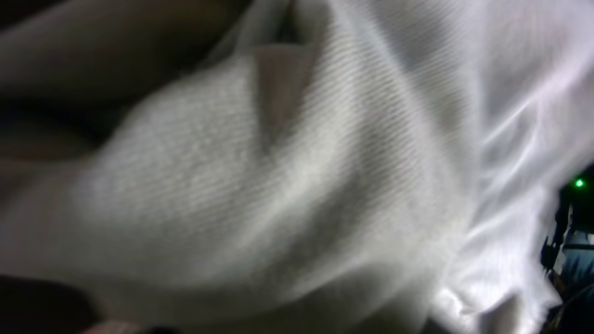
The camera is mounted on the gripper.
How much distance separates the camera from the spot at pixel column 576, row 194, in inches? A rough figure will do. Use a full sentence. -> Seen from the camera, the spot at pixel column 576, row 194 lies at a depth of 10 in.
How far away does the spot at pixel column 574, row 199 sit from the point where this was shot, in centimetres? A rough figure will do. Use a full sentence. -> Looking through the camera, the spot at pixel column 574, row 199 is about 25 cm away.
